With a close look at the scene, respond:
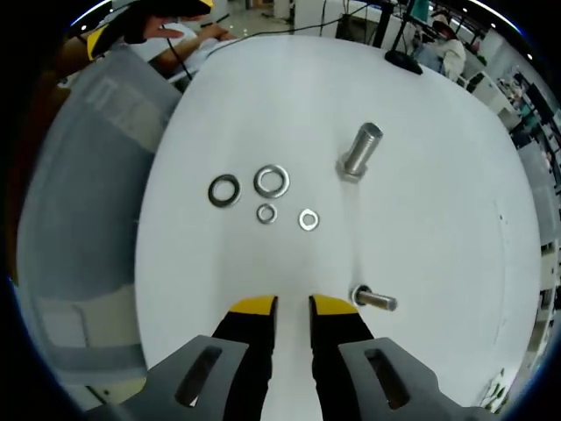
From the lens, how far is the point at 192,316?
142mm

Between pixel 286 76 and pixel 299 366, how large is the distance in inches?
14.60

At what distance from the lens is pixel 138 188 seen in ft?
0.64

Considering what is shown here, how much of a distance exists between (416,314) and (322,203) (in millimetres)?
160

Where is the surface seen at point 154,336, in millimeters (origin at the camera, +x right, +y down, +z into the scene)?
(-145, 134, 131)

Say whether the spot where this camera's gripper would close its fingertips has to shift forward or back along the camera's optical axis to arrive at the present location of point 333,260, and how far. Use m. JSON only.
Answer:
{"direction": "forward", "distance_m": 0.033}

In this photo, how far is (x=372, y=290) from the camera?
5.87 inches

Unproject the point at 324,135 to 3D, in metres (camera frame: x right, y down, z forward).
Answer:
(0.044, -0.090, 0.197)

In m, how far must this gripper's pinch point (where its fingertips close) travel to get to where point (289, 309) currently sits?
0.03

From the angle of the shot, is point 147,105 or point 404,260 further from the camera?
point 147,105

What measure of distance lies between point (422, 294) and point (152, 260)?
0.29m

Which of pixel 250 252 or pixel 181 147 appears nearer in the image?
pixel 250 252

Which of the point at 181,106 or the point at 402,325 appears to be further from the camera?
the point at 181,106

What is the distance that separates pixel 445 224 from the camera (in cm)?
16.7

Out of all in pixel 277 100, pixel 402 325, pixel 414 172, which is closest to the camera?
pixel 402 325

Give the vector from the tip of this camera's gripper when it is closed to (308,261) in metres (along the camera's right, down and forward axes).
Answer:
(0.015, -0.020, 0.033)

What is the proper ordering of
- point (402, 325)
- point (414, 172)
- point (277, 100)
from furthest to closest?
point (277, 100) > point (414, 172) > point (402, 325)

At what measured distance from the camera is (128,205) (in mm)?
181

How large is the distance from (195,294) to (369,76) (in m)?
0.41

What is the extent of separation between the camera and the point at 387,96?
0.749ft

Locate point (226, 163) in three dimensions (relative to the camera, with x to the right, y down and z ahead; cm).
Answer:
(-6.4, -5.4, 18.7)

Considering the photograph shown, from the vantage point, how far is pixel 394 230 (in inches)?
6.52

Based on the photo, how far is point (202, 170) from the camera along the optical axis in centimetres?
18.5

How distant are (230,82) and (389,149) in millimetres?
253

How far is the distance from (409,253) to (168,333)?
0.868 feet

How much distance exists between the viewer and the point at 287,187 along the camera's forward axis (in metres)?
0.18

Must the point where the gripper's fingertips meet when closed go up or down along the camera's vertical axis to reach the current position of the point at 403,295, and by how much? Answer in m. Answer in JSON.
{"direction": "down", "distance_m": 0.019}
